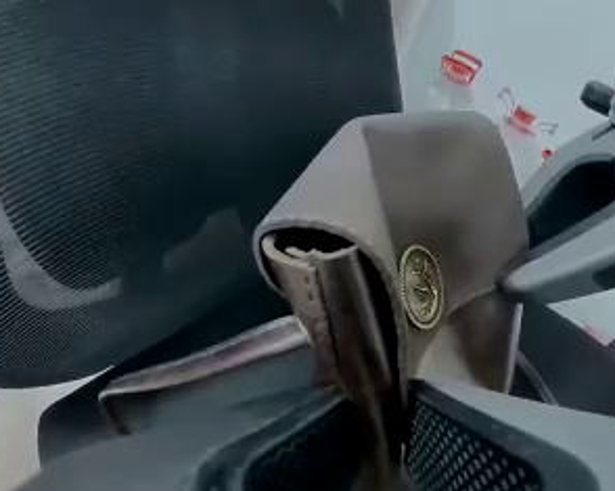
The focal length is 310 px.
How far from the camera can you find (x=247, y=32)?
235 mm

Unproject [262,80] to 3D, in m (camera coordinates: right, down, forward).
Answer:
(-0.043, -0.140, 0.254)

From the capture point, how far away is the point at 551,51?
652 millimetres

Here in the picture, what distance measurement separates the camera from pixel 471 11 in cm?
80.1

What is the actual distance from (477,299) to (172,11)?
27.8 cm

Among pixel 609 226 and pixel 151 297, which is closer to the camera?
pixel 609 226

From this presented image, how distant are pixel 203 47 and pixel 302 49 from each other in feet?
0.303

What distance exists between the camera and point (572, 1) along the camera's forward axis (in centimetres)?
54.0

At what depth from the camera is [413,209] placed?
0.415ft

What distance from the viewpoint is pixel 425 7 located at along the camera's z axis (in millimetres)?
924

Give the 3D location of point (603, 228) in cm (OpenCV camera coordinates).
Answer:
(13.1, -0.6, 10.3)

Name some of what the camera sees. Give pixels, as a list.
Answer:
- bag [406,222]

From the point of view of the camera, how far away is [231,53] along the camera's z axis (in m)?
0.232

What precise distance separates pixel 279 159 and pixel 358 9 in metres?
0.187

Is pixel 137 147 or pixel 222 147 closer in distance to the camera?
pixel 137 147

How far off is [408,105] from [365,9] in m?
0.708

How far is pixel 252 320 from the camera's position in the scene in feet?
1.029
